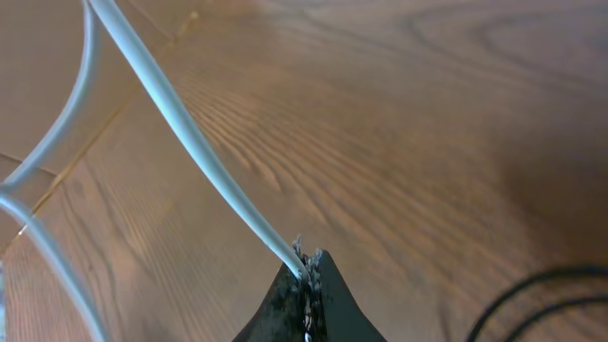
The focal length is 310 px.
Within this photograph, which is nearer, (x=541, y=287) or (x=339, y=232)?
(x=541, y=287)

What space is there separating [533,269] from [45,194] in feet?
2.718

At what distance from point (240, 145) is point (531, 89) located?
32.1cm

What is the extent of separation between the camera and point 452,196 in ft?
0.838

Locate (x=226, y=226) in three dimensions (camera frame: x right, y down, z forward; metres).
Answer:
(-0.088, 0.068, 0.365)

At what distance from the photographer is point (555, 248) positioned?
0.683ft

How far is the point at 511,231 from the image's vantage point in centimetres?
22.5

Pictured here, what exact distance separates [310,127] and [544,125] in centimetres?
22.3

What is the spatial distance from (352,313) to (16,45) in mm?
738

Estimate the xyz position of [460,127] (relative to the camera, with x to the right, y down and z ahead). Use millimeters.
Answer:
(144, -38, 278)

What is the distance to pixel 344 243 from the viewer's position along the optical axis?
0.283 metres

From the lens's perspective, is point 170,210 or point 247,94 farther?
point 247,94

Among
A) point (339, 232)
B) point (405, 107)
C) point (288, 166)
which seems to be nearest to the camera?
point (339, 232)

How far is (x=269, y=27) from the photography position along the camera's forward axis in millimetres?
518

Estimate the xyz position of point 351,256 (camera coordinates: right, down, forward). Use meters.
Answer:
(0.045, 0.077, 0.275)

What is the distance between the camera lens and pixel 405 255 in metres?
0.253

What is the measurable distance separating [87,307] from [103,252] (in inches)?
3.06

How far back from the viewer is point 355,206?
0.295 m

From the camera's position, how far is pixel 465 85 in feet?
0.967

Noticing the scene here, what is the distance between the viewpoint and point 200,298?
0.336 m

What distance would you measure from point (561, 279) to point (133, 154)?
0.597m

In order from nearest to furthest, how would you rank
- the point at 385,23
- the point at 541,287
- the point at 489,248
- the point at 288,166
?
the point at 541,287
the point at 489,248
the point at 288,166
the point at 385,23

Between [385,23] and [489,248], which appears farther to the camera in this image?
[385,23]
